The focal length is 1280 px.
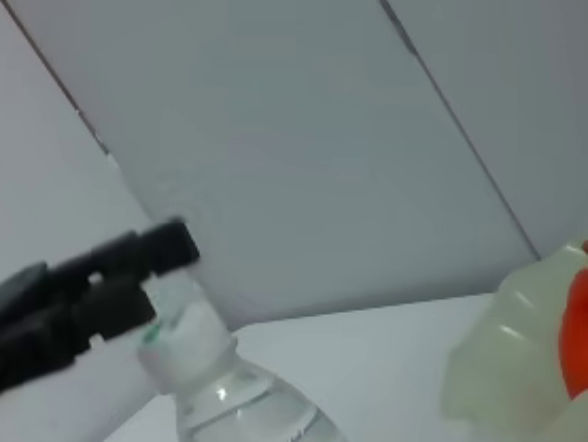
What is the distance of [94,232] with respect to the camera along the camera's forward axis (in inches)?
42.81

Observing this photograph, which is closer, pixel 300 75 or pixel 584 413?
pixel 584 413

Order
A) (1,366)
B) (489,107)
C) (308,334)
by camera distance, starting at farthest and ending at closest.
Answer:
(308,334)
(489,107)
(1,366)

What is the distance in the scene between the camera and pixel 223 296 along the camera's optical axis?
111.8 cm

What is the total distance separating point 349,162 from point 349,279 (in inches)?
4.71

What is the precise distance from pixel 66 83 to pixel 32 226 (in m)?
0.123

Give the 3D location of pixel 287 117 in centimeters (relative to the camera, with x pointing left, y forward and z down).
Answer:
(0.5, 90.3, -7.3)

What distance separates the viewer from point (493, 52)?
731 mm

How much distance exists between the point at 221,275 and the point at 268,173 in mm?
167

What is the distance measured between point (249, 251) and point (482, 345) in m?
0.434

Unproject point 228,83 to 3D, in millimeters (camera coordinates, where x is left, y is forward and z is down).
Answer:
(47, 926, -99)

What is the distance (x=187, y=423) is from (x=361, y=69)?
40.6cm

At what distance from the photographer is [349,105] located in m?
0.850

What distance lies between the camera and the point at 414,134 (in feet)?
2.697

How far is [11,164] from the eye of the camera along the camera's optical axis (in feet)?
3.458

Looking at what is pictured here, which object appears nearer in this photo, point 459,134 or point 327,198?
point 459,134

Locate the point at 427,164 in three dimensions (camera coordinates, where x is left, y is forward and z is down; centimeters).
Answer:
(-8.7, 83.1, -3.7)

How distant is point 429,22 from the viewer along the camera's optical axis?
752 millimetres

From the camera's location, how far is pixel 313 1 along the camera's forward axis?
0.813 meters

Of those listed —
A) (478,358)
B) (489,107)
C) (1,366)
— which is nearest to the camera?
(1,366)

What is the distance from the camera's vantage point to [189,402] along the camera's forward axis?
455mm

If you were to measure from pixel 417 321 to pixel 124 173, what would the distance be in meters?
0.349

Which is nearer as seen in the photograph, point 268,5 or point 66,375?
point 268,5
